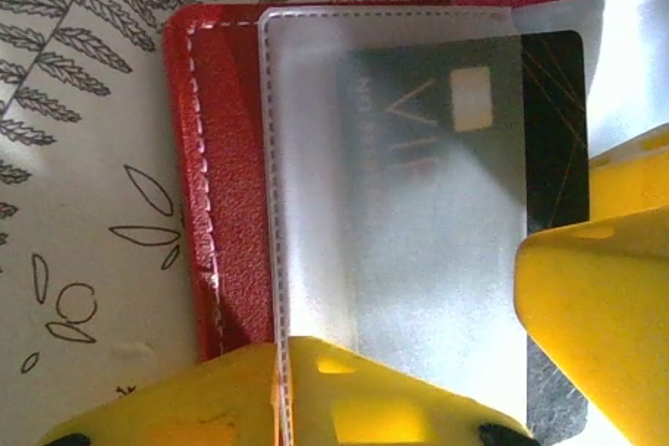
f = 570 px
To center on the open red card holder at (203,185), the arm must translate left.
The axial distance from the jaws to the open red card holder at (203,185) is 0.008 meters.
